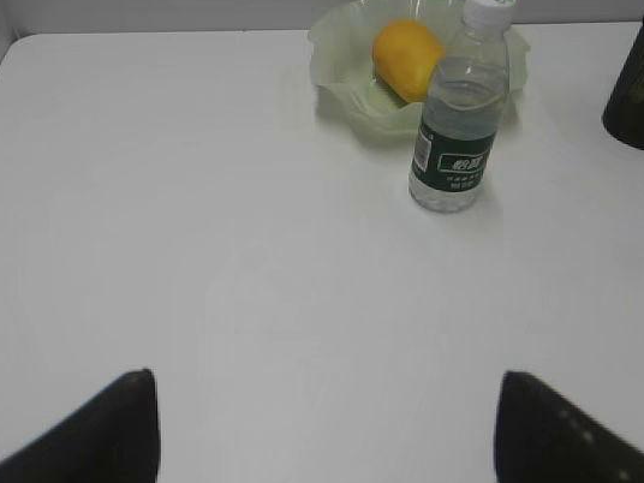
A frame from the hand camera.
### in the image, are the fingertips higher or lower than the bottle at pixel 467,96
Lower.

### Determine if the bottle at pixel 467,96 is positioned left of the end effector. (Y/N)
N

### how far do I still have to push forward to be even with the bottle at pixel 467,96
Approx. 32.2 centimetres.

